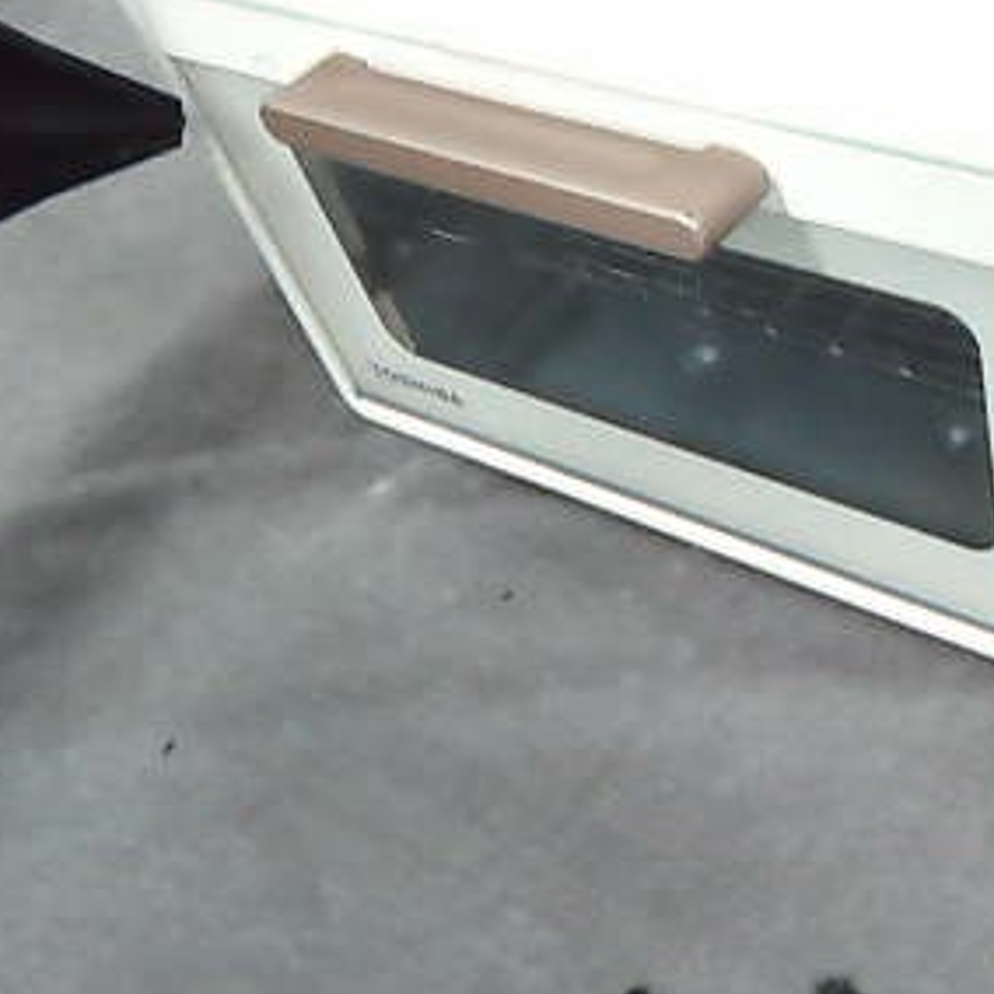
50 millimetres wide hole, the handle pass or not
Write 1 for yes and 0 for no.
1
Please report the distance between the lens and the handle. Answer in millimetres.
342 millimetres
